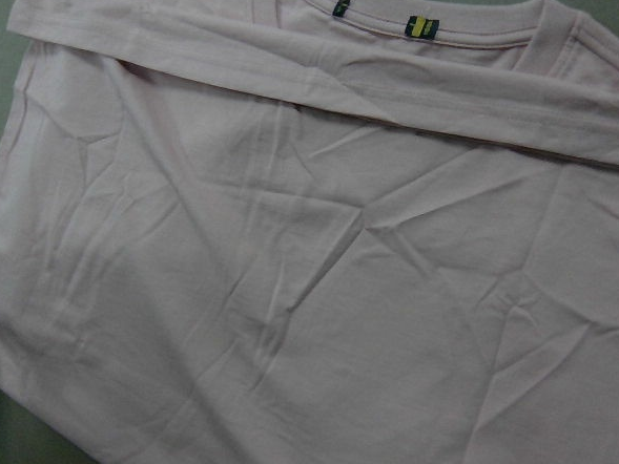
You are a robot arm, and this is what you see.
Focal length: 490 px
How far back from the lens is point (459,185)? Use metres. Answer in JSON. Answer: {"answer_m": 0.260}
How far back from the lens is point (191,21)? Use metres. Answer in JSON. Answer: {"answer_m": 0.317}
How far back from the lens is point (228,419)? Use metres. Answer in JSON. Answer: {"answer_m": 0.292}
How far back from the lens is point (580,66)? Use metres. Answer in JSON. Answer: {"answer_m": 0.246}
